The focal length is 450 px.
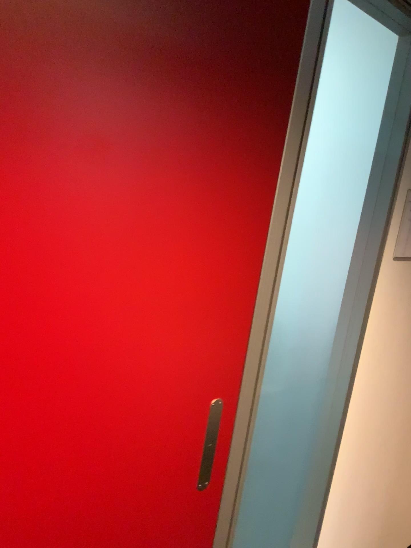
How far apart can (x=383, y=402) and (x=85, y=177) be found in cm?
138

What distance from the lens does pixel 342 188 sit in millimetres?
1364

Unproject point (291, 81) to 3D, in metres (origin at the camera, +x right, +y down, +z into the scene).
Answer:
(0.19, -0.40, 0.98)

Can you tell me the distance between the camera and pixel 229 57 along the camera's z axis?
0.86m

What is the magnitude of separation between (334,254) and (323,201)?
0.63 feet

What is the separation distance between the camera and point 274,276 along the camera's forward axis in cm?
109

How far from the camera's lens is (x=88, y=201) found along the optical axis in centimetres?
75

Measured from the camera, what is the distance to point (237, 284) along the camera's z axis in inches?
40.0

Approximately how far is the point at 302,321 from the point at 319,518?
71 centimetres

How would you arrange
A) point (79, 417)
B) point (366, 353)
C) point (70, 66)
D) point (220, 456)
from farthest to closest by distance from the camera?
1. point (366, 353)
2. point (220, 456)
3. point (79, 417)
4. point (70, 66)

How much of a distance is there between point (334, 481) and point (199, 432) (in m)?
0.74

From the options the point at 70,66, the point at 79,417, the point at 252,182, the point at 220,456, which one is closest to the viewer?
the point at 70,66

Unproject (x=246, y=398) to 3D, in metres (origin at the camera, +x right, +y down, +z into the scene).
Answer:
(0.10, 0.32, 1.12)

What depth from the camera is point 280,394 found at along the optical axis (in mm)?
1386

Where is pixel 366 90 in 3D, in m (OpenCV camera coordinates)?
(0.47, -0.52, 1.33)

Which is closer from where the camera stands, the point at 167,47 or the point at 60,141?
the point at 60,141

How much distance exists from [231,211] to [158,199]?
0.61ft

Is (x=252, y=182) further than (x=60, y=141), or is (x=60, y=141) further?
(x=252, y=182)

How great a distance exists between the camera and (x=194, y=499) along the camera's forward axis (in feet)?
3.61

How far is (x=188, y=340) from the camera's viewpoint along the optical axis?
961 millimetres

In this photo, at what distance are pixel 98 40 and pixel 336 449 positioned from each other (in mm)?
1381

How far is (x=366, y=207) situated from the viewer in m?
1.40
